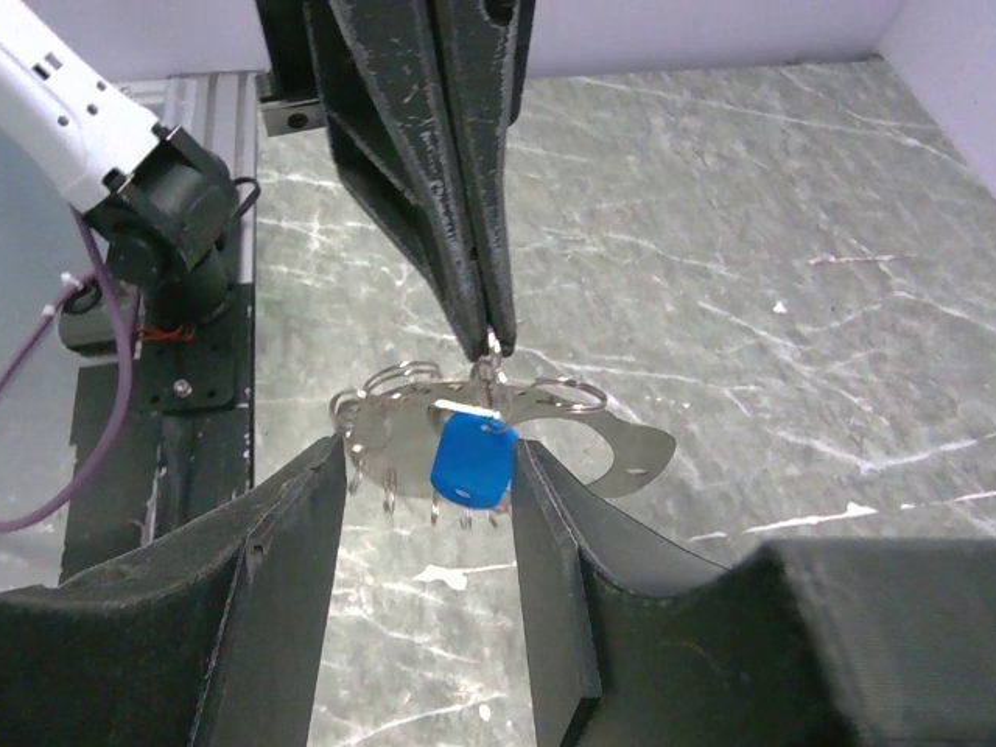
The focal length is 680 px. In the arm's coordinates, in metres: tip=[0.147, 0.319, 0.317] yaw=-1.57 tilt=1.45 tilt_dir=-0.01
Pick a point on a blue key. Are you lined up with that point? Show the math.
Blue key: pixel (478, 442)
Where the gripper would land if it went straight down: (427, 680)
Offset right in the picture ~ 0.013 m
Offset up in the picture ~ 0.017 m
Picture right, in the arm's axes = (cos(yaw), sin(yaw)) = (cos(-1.57), sin(-1.57)) = (0.001, -1.000)
Picture up, in the arm's axes = (-sin(yaw), cos(yaw)) = (1.000, 0.001)
Move = offset right * picture right + offset up * picture up = 0.013 * (0.001, -1.000) + 0.017 * (1.000, 0.001) = (0.017, -0.013) m
Goal = tip + move = (0.147, 0.319) + (0.017, -0.013) = (0.164, 0.306) m
Length of the move = sqrt(0.017**2 + (-0.013)**2) = 0.021 m
Lined up (within 0.02 m)? 0.021 >= 0.02, so no
